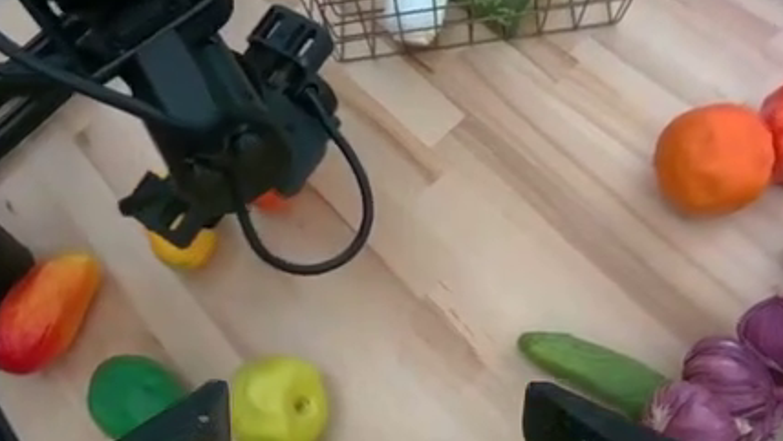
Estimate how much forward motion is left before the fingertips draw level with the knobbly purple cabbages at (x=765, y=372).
about 20.7 cm
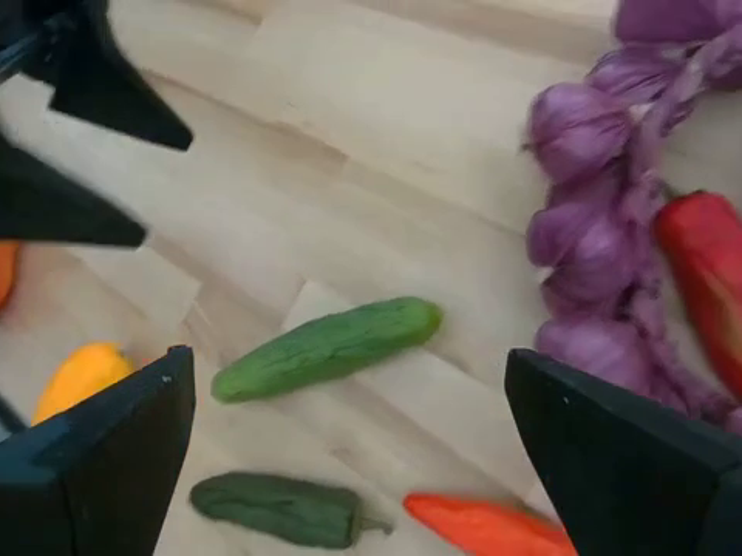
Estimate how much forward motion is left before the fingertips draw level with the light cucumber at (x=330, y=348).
about 18.3 cm
